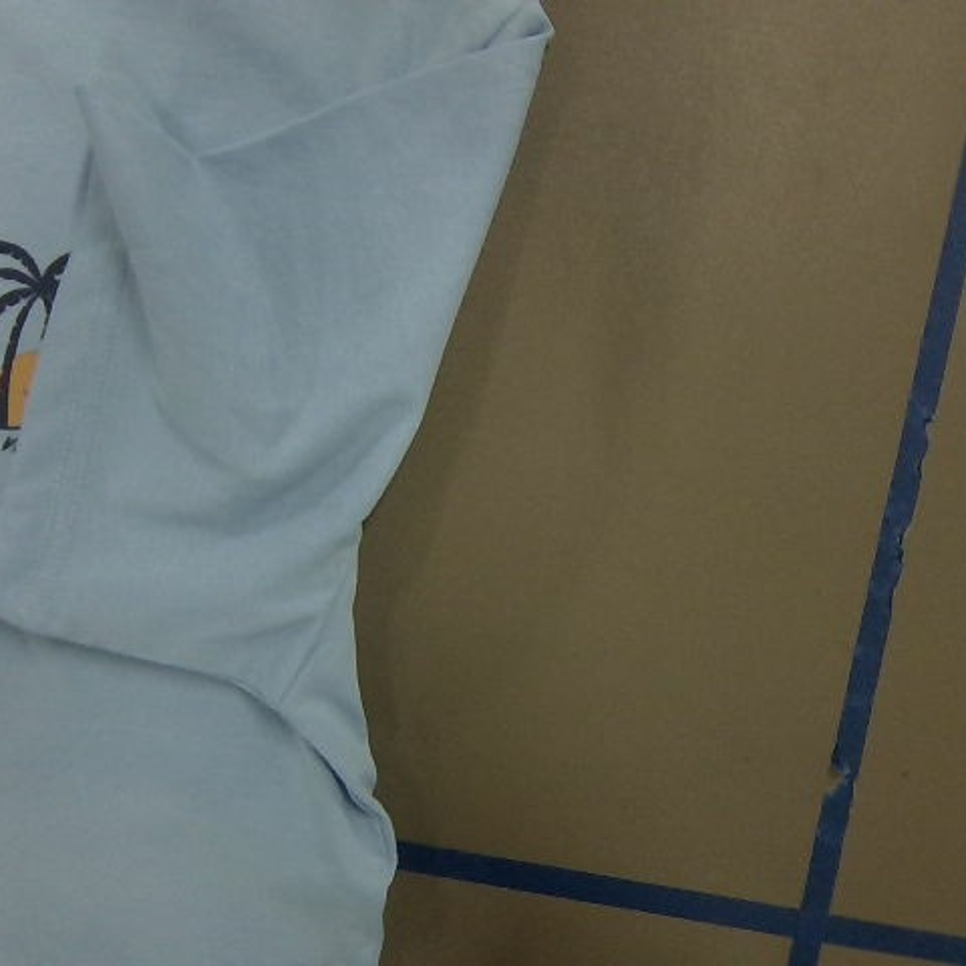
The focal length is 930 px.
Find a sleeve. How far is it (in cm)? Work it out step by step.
Pixel: (264, 286)
Endpoints: (66, 272), (433, 374)
Span in the image = sqrt((433 - 66)**2 + (374 - 272)**2) = 381 px
Real span ~ 12.2 cm
Distance from the camera = focal length * real span / span in the image = 930 * 12.2 / 381 = 29.8 cm
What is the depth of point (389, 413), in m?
0.297
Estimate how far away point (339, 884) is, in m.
0.294
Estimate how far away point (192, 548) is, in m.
0.295
